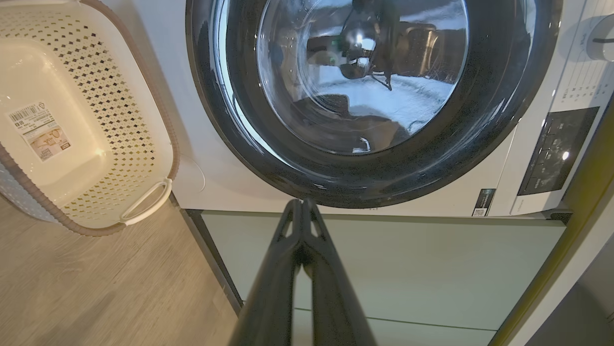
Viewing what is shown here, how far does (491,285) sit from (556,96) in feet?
1.327

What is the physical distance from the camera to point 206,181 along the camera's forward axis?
1.777 ft

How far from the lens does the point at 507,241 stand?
450 mm

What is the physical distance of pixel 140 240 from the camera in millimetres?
529

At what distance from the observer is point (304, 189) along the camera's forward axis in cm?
44.2

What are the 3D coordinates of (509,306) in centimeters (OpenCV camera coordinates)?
(46.2, 30.5, 54.7)

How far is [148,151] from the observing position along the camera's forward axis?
44.8 centimetres

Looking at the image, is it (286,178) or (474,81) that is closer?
(474,81)

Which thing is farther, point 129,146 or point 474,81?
point 129,146

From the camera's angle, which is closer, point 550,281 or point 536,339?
point 550,281

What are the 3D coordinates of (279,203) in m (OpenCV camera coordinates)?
(-0.059, 0.066, 0.528)

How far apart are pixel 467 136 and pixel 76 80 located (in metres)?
0.621

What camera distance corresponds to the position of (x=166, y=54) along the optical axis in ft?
1.319

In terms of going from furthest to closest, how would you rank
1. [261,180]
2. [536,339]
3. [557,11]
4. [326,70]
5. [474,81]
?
[536,339] > [261,180] > [326,70] > [474,81] > [557,11]

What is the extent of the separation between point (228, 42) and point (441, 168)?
367 millimetres

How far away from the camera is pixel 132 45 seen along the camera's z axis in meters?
0.359

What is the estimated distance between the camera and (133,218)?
1.146 ft

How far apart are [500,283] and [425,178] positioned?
1.133ft

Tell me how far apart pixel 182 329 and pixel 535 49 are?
909 mm

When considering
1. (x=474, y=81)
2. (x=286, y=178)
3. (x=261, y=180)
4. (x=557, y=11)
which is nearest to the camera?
(x=557, y=11)

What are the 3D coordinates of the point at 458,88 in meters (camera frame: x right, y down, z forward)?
(0.216, -0.121, 0.346)

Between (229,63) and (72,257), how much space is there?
425mm

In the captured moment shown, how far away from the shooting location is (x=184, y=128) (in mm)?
475
